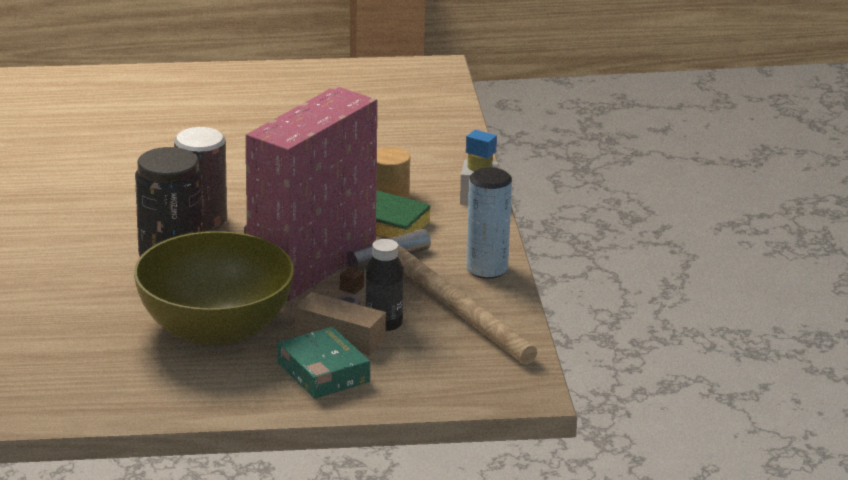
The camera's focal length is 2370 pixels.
Input: Camera distance of the spot at (493, 123)? Give it in centimeters. Return JSON.
Output: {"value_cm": 553}
Input: how far is the spot at (87, 25) from the spot at (622, 414) in real life
Give it in centimeters. Return JSON.
Output: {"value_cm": 176}
Input: distance from camera to the can @ (488, 222)? Give it in centimeters. Return JSON.
Output: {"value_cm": 293}
Input: Which one is farther, camera-wise: the spot at (87, 25) or the hammer @ (448, 293)? Return JSON.
Output: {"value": "spot at (87, 25)"}
Input: I'd like the distance from the camera to the box @ (323, 362). Give it in centimeters. Return JSON.
Output: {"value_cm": 273}
Input: How far are the spot at (654, 167) and the can @ (488, 222) from each other? Give it in centimeters. Return JSON.
Output: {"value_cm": 247}
Input: Let me know how far beyond the spot at (311, 211) the spot at (622, 414) sits along the viewing direction. Give it in centimeters. Return JSON.
Output: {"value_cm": 156}
Input: Judge whether the bottle @ (386, 282) lies more than 700 centimetres away from the camera. Return JSON.
Output: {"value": false}
